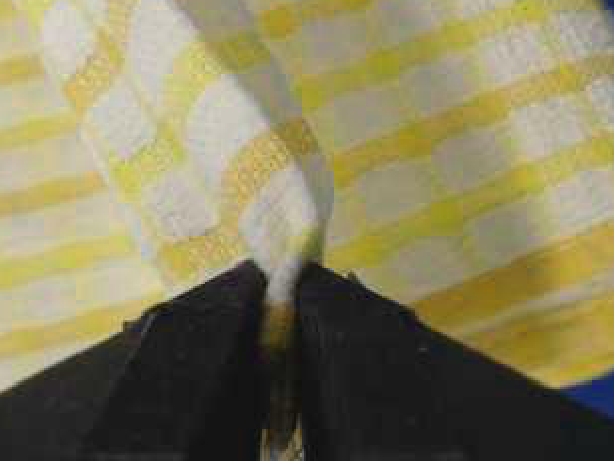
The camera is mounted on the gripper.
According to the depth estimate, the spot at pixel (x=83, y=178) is 0.23 m from the camera.
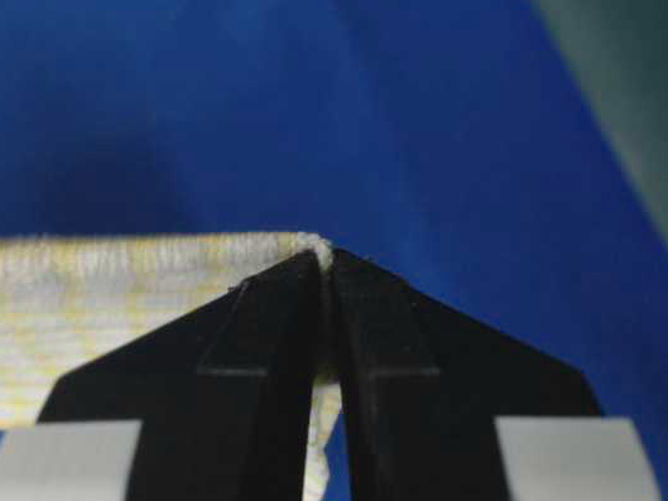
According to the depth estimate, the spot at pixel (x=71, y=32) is 0.32 m from the camera.
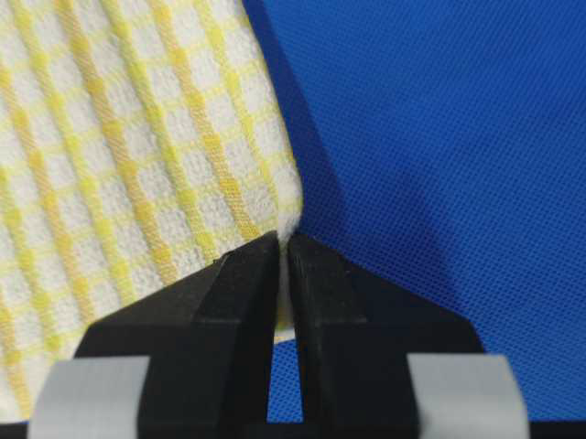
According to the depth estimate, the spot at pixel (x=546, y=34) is 0.17 m from the camera.
